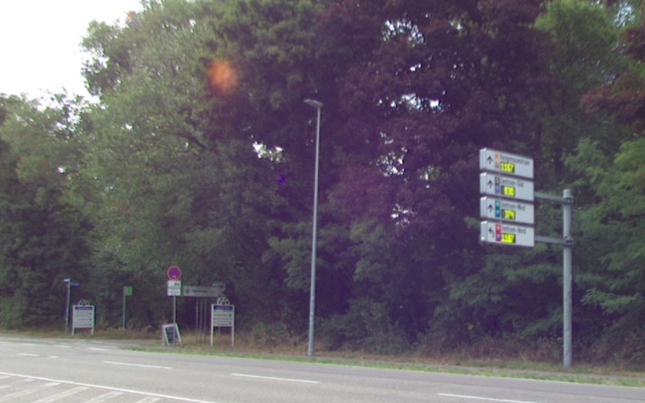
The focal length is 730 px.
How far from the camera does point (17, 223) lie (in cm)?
4688

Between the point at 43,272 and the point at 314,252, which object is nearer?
the point at 314,252

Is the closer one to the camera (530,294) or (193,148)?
(530,294)

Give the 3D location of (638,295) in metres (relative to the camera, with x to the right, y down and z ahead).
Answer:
(8.95, 2.56, 19.78)

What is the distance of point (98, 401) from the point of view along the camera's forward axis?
11896 millimetres

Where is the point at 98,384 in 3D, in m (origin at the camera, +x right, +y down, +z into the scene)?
(-4.49, 3.61, 14.80)

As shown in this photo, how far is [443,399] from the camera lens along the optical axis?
11370mm

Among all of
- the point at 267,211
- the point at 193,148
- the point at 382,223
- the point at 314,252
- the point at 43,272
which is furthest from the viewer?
the point at 43,272

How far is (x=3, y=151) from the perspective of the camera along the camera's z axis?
51988 mm

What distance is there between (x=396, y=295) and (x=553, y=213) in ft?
22.7

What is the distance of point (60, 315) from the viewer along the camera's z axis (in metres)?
46.3

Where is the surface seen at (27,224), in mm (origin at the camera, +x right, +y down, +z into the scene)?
(-18132, 1485, 47024)

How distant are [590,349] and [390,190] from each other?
7717 mm

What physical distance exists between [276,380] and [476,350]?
944 cm

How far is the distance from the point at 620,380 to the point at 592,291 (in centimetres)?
501

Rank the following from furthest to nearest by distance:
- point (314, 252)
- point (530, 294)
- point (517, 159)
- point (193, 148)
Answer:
1. point (193, 148)
2. point (314, 252)
3. point (530, 294)
4. point (517, 159)

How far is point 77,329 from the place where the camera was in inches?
1666

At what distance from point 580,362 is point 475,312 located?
378cm

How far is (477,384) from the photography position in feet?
45.1

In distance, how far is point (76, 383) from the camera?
15027mm

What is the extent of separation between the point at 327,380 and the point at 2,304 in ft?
132

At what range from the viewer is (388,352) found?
24.7 metres

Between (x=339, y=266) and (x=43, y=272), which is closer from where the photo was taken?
(x=339, y=266)
